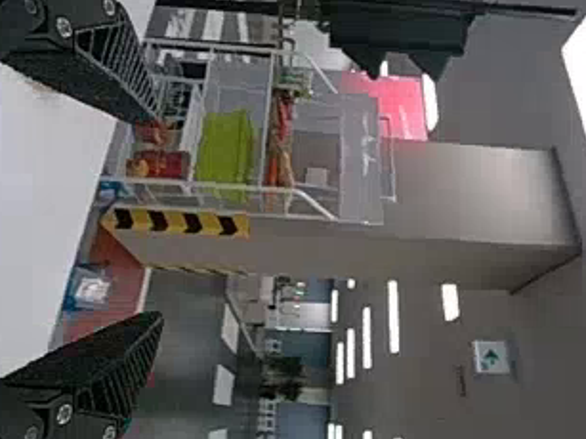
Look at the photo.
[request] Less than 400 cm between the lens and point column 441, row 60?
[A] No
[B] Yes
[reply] [B] Yes
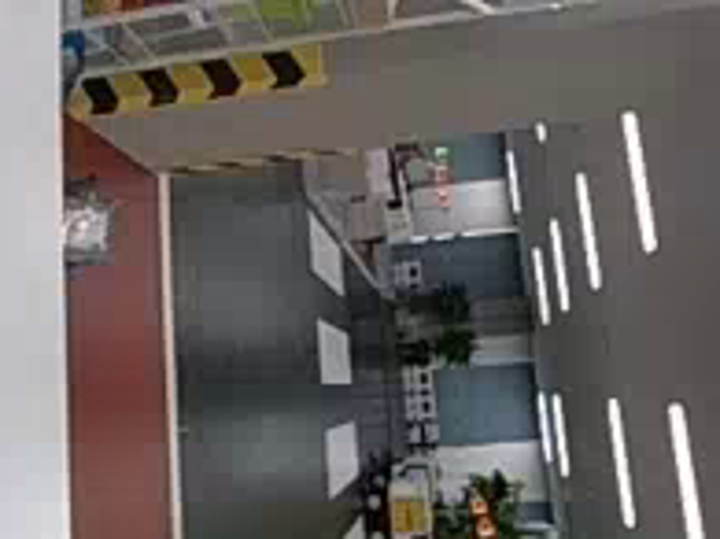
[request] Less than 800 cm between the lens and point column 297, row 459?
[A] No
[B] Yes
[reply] [B] Yes
